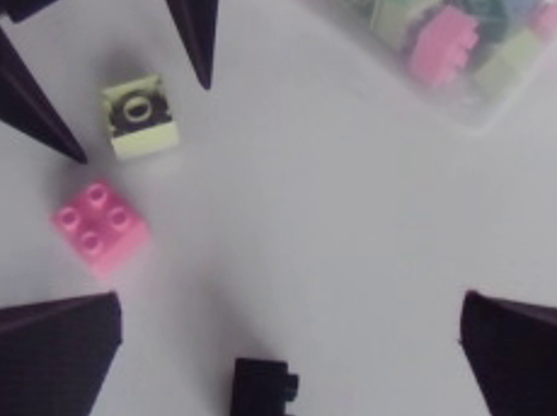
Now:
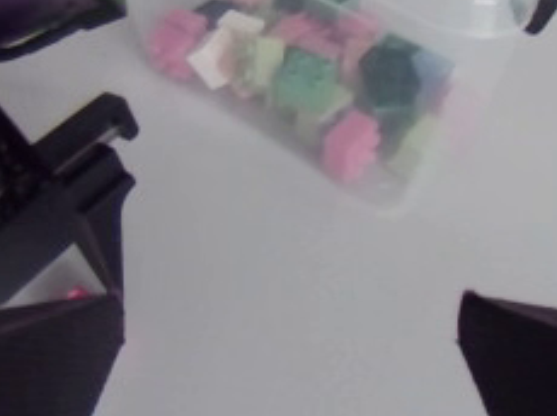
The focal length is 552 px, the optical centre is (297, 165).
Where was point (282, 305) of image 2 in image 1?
[343, 224]
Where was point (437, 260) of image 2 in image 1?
[507, 192]
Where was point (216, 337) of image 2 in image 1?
[263, 254]
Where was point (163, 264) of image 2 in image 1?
[206, 162]
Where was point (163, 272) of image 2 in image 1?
[205, 171]
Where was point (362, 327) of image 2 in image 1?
[432, 260]
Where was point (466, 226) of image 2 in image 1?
[551, 159]
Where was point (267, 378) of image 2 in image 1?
[319, 309]
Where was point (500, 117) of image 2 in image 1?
out of view
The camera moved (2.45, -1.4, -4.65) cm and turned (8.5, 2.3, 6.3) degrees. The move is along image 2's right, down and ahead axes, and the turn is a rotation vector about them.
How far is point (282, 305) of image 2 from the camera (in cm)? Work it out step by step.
Same point in image 1: (343, 224)
Lens distortion: small
Corrected for the turn = (343, 224) rotated by (-8.5, -2.3, -6.3) degrees = (333, 304)
Parallax in x = 333 - 282 = 51 px
Pixels from centre = 333 - 297 = 36 px
Depth = (focal length * move right - pixels from centre * move ahead) / parallax = (552 * 2.45 - 36 * (-4.65)) / 51 = (1352.4 - (-167.4)) / 51 = 1519.8 / 51 = 29.8 cm
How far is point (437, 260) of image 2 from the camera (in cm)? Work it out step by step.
Same point in image 1: (507, 192)
Lens distortion: too large to triangulate
Estimated depth ≈ 31.9 cm
